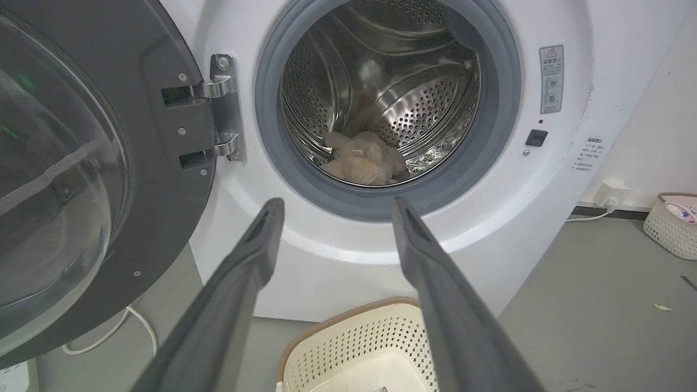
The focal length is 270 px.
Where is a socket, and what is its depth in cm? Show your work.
Pixel: (613, 189)
Opposite edges: (604, 207), (618, 182)
Span in pixels = sqrt((618 - 604)^2 + (207 - 182)^2) = 29 px
Actual span: about 10.5 cm
Depth = focal length * actual span / span in pixels = 270 * 10.5 / 29 = 97.8 cm
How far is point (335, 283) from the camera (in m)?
0.502
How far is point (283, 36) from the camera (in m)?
0.302
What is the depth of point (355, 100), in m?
0.721
